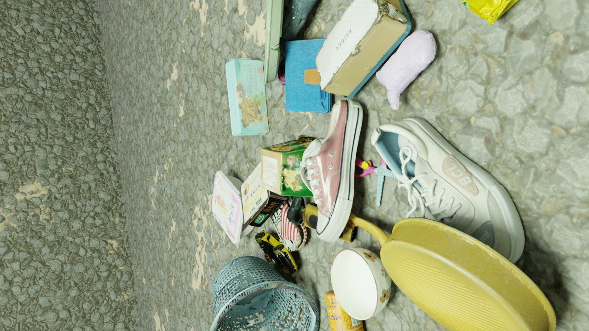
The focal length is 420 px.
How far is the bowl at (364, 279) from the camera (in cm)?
68.8
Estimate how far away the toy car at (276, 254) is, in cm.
93.7
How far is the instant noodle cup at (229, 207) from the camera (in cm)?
109.8
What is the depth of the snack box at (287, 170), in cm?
81.0
